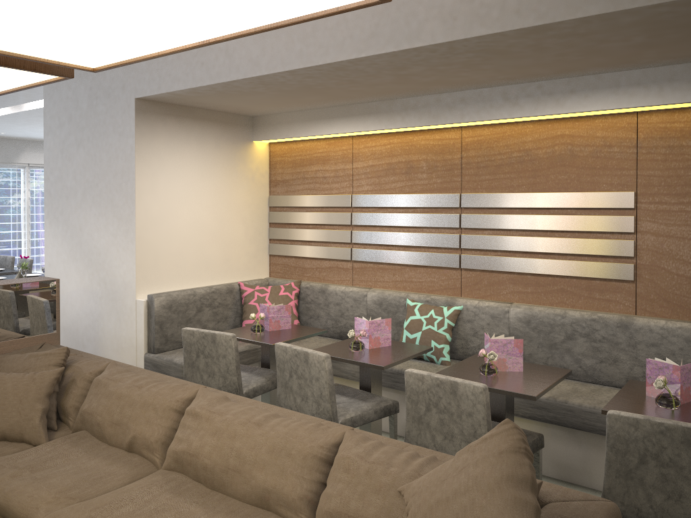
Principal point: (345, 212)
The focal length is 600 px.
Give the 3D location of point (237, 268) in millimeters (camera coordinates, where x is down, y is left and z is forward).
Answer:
(455, 869, 4787)

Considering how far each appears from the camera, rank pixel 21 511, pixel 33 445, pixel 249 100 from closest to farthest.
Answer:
pixel 21 511 → pixel 33 445 → pixel 249 100

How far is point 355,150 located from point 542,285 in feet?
5.53

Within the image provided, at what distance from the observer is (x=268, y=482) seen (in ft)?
6.73

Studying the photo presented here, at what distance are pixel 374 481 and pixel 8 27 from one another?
163cm

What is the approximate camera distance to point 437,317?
3.81m

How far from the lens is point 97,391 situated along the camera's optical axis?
2.77 metres

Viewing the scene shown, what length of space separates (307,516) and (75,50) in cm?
162

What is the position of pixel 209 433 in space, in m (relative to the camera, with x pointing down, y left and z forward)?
(0.85, 0.52, 2.28)

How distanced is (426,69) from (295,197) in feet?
6.54

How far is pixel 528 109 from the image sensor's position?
11.6ft

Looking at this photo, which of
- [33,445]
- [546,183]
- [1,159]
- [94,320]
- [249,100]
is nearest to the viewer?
[33,445]

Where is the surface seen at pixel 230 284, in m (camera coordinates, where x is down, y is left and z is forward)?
(0.55, 0.88, 4.54)

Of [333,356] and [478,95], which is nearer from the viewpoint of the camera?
[333,356]

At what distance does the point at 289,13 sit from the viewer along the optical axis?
4.52 feet

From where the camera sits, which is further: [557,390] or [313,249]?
[313,249]

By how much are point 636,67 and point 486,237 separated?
4.39 feet

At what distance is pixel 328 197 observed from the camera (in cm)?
466

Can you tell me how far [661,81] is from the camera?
310 cm

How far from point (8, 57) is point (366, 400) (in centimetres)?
220

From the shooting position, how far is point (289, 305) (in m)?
3.87

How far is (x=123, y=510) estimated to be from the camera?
207 cm
